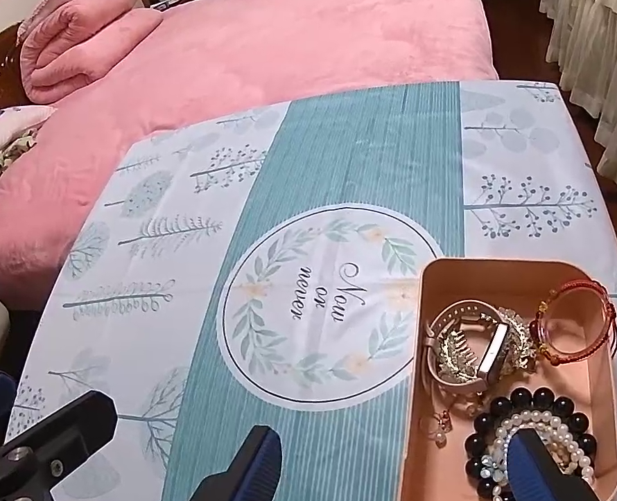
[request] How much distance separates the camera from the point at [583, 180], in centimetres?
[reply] 35.7
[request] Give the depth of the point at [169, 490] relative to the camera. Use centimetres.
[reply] 29.4
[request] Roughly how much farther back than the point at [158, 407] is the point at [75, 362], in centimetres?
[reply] 7.4
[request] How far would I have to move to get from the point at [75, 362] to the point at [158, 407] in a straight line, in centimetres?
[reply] 15.1
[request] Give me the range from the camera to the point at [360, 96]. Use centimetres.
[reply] 55.2
